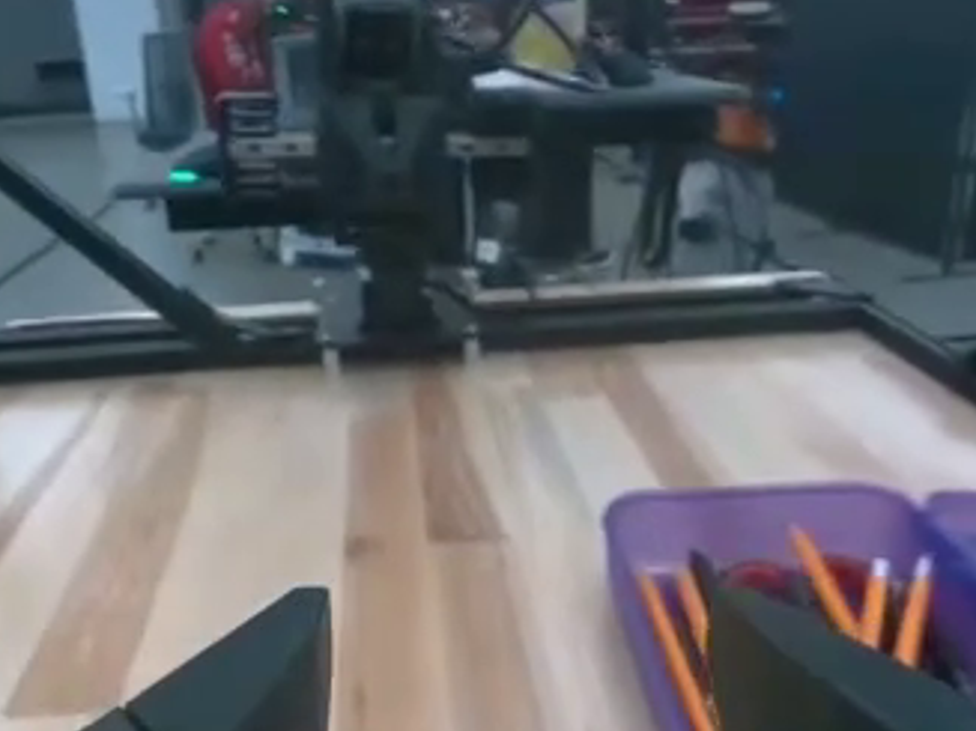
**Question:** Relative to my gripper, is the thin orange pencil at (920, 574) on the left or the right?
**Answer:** Right!

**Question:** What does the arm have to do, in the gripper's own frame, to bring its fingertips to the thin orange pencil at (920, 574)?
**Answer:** 18.4 cm to the right; 12.5 cm down; 25.3 cm forward

